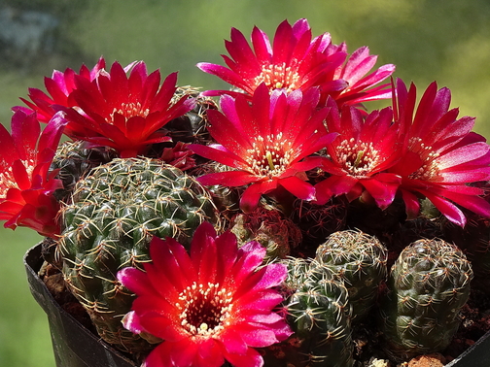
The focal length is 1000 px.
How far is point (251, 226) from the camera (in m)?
0.257
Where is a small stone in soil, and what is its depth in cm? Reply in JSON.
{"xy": [426, 364], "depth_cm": 25.6}
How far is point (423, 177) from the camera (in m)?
0.268
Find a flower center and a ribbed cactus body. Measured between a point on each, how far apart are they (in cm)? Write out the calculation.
Flower center: at (204, 309), depth: about 23.6 cm
Ribbed cactus body: at (124, 232), depth: about 23.7 cm
Gap in the image plane: about 2.6 cm
Depth gap = 23.7 - 23.6 = 0.1 cm
Total distance = sqrt(gap in the image plane^2 + depth gap^2) = sqrt(2.6^2 + 0.1^2) = 2.6 cm
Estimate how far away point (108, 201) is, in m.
0.243
